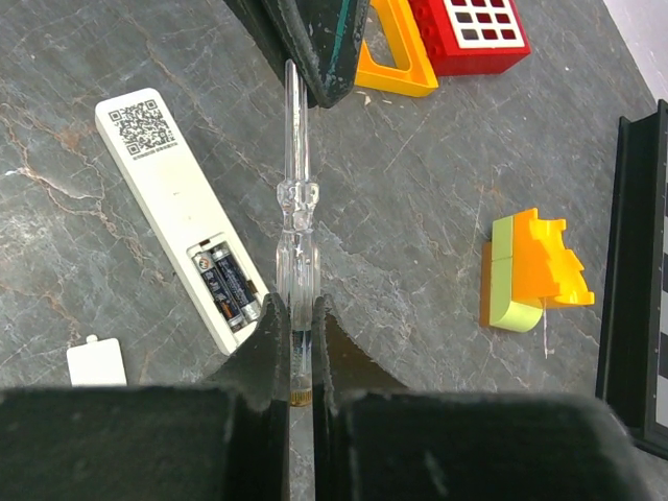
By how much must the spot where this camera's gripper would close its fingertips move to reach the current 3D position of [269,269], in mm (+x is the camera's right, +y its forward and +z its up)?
(-29, 119, 6)

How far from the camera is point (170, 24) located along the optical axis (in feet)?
0.89

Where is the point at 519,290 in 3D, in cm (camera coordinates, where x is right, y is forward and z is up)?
(12.5, 31.1, -2.7)

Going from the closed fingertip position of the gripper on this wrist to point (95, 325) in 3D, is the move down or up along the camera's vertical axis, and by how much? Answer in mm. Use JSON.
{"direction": "down", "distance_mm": 20}

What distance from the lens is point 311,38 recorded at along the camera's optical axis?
125 mm

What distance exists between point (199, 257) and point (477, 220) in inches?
8.71

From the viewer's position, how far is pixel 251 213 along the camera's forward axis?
27.1 centimetres

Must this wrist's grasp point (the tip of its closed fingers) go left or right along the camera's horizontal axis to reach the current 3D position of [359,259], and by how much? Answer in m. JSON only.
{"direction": "right", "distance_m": 0.027}

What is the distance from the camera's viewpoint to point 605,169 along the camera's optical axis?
17.70 inches

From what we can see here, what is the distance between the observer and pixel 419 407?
33 mm

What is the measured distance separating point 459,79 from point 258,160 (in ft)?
0.66

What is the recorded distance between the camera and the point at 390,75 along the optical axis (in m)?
0.33

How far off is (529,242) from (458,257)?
0.162ft

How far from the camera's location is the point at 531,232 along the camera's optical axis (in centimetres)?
31.5

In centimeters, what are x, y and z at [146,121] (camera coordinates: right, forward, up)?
(-9.9, 23.2, 6.8)

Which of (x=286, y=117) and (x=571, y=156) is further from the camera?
(x=571, y=156)

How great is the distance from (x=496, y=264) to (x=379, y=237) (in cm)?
9.3

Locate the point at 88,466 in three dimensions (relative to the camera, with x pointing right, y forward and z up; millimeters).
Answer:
(-17, 30, -15)

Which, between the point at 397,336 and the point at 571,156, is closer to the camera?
the point at 397,336

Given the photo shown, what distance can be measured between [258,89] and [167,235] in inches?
4.82

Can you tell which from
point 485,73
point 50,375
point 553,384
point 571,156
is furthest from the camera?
point 571,156

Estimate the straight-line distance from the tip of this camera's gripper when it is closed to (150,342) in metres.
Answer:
0.12

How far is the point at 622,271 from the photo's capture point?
0.41 m

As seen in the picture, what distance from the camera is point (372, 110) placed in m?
0.33

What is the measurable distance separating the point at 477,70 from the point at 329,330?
342mm

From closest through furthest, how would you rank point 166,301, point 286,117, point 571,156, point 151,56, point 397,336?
point 286,117 → point 166,301 → point 151,56 → point 397,336 → point 571,156
